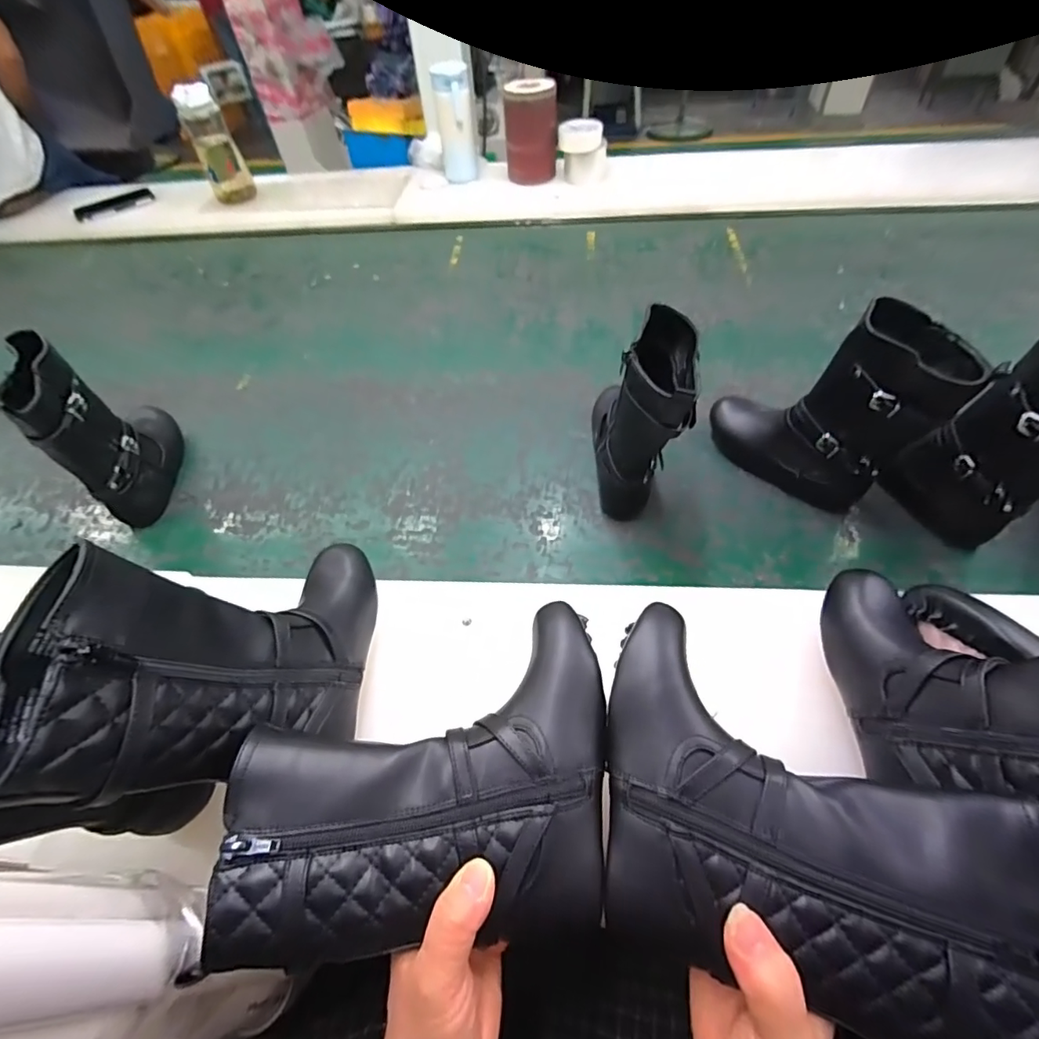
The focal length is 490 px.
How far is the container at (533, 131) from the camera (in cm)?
100.3
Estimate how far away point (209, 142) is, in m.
0.96
